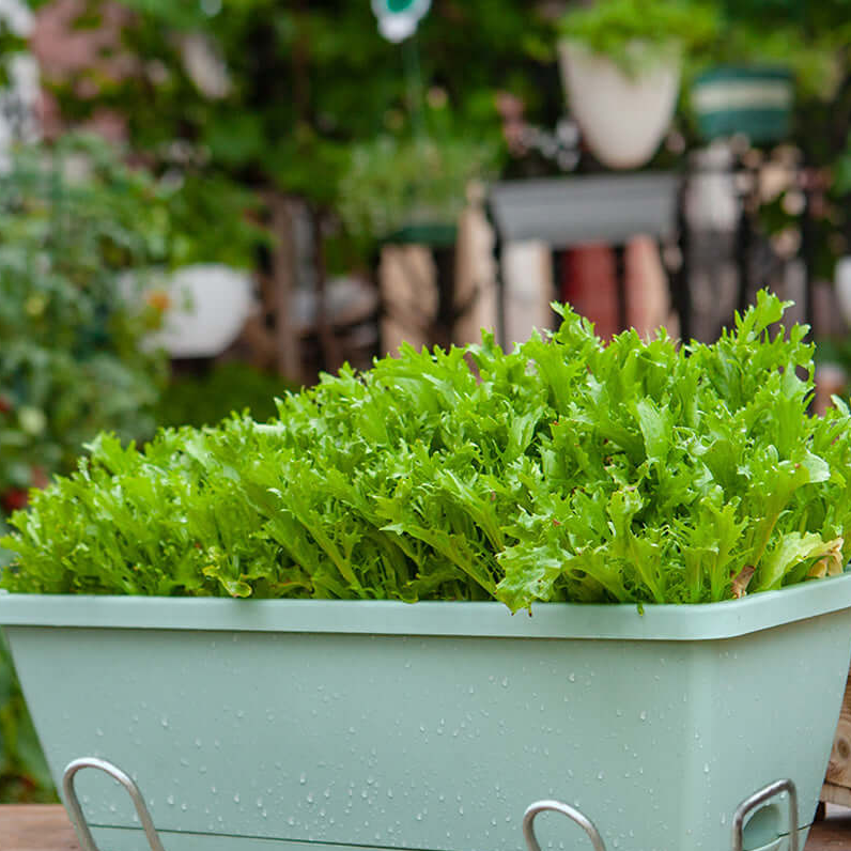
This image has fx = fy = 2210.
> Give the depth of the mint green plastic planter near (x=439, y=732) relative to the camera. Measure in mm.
1005 mm, roughly.
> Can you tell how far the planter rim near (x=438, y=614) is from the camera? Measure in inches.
The camera is 38.8 in from the planter rim near (x=438, y=614).
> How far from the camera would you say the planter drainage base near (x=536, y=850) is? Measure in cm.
The camera is 96.6 cm from the planter drainage base near (x=536, y=850).
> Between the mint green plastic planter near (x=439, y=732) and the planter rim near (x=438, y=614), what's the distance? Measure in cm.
About 5.8 cm apart.
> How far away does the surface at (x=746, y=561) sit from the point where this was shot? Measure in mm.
The depth is 958 mm.
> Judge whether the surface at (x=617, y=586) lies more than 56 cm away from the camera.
yes
